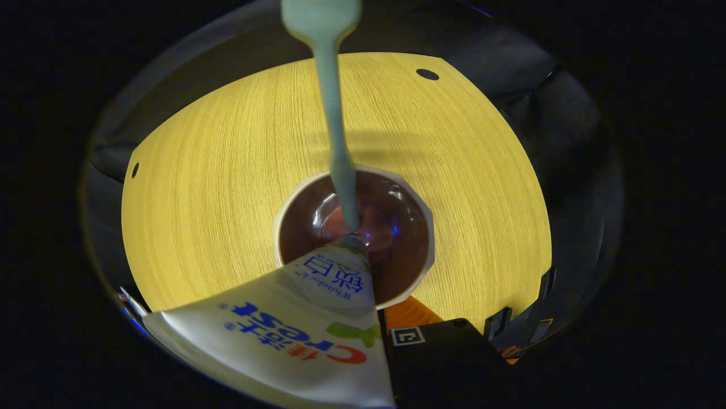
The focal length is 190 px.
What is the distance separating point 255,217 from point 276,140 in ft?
0.572

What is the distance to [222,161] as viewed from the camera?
290mm

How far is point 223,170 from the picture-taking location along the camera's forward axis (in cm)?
28.8

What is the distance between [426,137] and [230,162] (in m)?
0.421

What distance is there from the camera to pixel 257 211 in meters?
0.289

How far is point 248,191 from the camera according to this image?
0.955ft

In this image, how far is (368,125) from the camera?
0.338 m

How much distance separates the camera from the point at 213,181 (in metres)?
0.283

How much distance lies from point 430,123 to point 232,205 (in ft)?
1.536

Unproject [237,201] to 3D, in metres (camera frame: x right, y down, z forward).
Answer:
(-0.235, -0.017, 0.287)

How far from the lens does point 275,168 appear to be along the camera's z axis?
302 mm

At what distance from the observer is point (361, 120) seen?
1.107ft

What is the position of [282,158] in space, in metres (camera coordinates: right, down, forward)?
(-0.146, -0.109, 0.305)

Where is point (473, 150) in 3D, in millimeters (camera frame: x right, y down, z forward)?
(279, -167, 364)

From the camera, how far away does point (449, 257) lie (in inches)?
12.68

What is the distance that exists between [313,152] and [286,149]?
0.054 meters

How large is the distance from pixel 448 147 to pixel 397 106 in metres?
0.160

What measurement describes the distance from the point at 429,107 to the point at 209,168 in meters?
0.545
